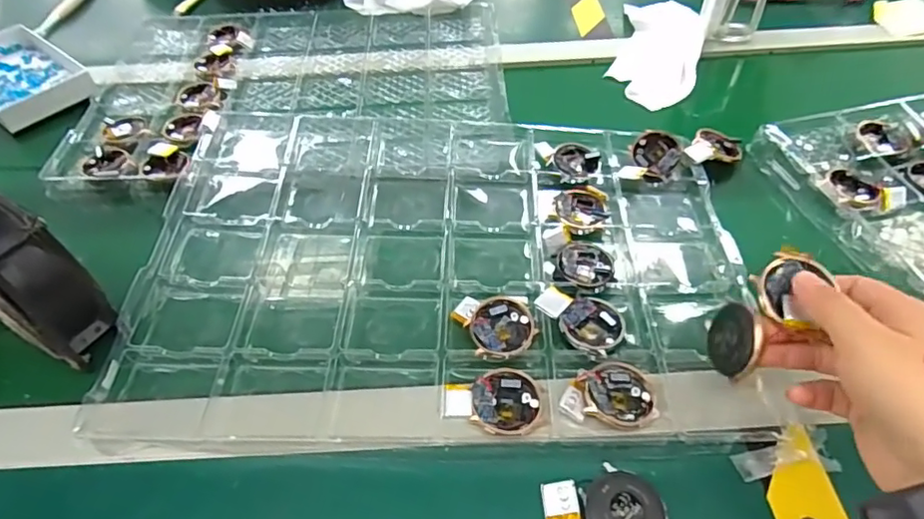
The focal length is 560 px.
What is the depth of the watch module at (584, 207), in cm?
46.5
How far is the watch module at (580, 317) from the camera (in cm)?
39.2
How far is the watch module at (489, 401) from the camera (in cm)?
35.4
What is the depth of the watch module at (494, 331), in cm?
39.3
